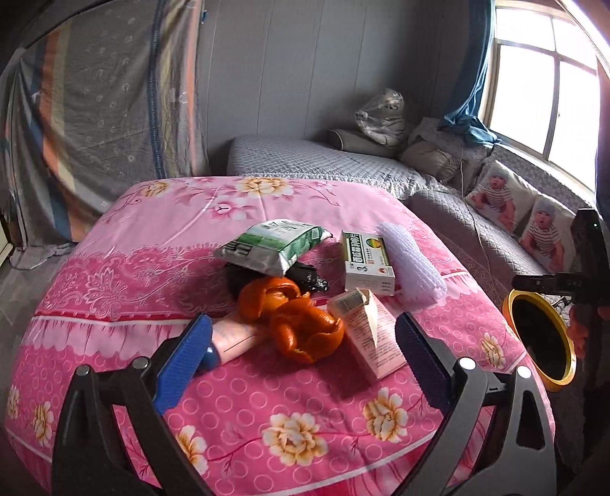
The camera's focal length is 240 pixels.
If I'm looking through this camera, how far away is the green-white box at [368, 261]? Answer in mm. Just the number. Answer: 305
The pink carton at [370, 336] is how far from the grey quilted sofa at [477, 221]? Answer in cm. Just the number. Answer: 109.3
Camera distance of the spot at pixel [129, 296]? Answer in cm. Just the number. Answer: 22.3
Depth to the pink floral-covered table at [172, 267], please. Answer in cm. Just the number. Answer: 27.6
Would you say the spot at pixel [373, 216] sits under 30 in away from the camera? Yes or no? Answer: yes
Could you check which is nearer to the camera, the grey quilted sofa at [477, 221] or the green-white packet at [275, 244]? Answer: green-white packet
